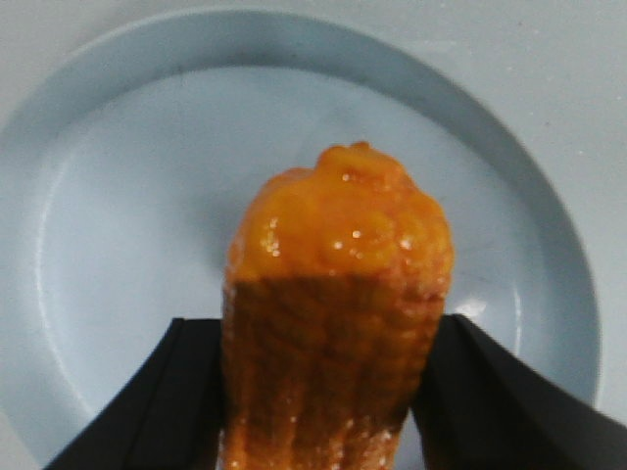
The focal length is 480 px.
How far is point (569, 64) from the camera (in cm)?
11.9
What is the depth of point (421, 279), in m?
0.085
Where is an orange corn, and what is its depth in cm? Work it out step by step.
Location: (338, 279)
Endpoints: (223, 306), (443, 306)
Size in the image = 443 - 223 = 220 px
True size ≈ 4.1 cm
Depth = focal length · true size / size in the image = 480 · 4.1 / 220 = 8.9 cm
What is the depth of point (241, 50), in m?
0.128
